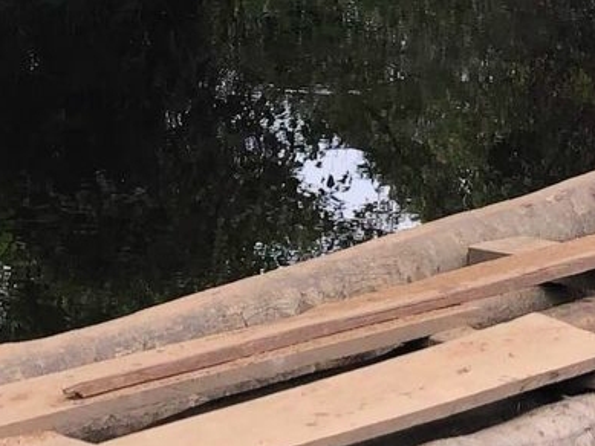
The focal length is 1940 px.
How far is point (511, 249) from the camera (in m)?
3.20
